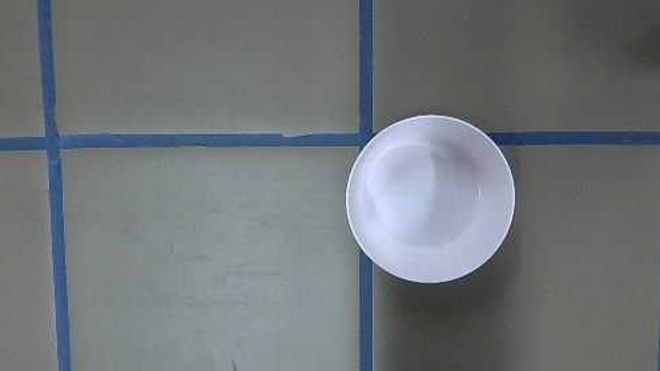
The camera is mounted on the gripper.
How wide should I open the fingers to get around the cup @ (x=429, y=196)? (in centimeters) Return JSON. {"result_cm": 11.9}
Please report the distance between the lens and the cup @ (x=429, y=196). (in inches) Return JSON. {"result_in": 18.7}
